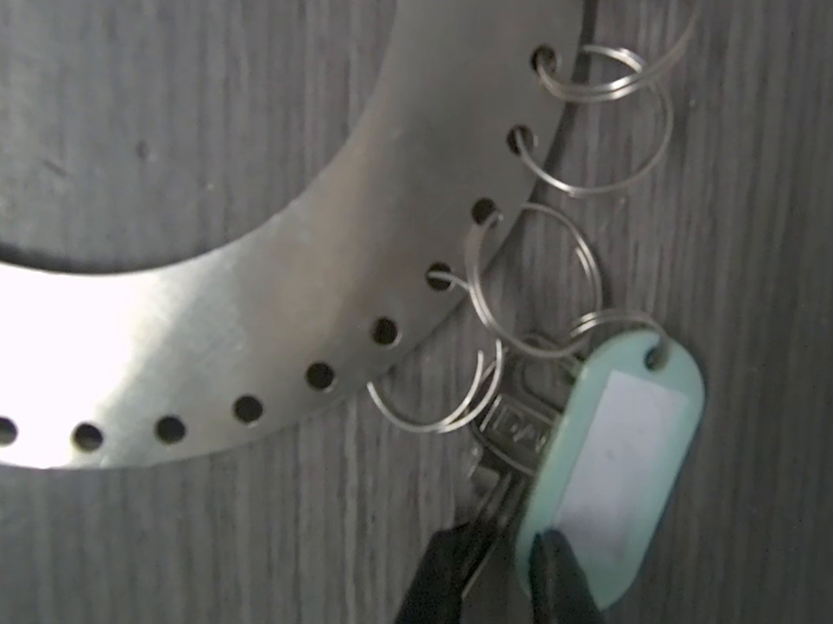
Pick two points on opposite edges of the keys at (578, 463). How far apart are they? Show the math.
Real span ≈ 3.5 cm
Edge pixels: (479, 454), (678, 474)
Span in the image = sqrt((678 - 479)^2 + (474 - 454)^2) = 200 px
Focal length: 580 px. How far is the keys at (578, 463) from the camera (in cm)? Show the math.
Distance = focal length * real span / span in the image = 580 * 3.5 / 200 = 10.2 cm
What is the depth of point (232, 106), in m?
0.085
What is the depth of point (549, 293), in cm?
9.6
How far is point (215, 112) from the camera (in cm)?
8.5
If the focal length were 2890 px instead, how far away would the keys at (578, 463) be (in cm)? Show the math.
Distance = focal length * real span / span in the image = 2890 * 3.5 / 200 = 50.6 cm
